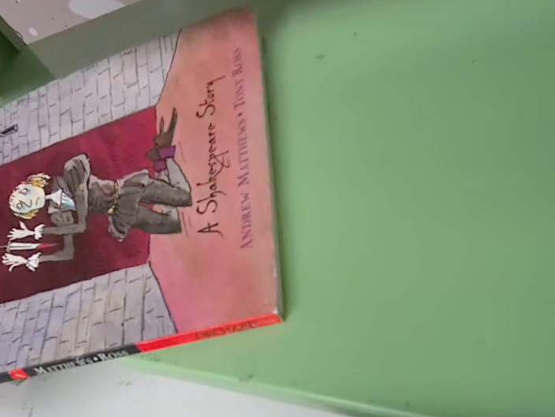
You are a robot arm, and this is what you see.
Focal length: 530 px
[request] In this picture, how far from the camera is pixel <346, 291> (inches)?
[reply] 5.9 in
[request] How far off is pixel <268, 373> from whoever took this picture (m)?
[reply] 0.145 m
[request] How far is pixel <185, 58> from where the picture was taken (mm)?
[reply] 225 mm
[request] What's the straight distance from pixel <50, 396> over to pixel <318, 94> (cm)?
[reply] 27.6 cm
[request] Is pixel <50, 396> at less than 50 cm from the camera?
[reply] yes
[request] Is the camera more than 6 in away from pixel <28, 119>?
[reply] yes
